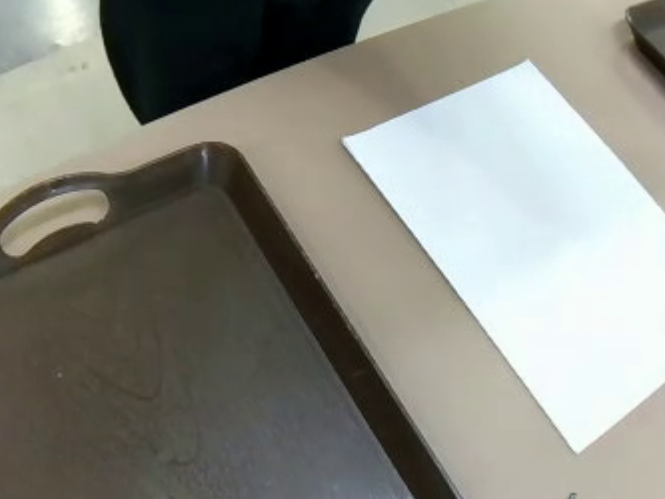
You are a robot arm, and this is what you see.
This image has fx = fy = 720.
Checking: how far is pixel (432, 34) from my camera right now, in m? roughly 0.647 meters
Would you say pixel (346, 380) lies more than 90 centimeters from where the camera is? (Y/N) N
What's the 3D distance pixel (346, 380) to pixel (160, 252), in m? roughly 0.159 meters
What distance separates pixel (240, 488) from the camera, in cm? roughly 42.6 centimeters
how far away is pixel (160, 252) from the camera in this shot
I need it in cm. roughly 50.1 centimeters
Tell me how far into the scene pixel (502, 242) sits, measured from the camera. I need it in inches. roughly 21.3 inches
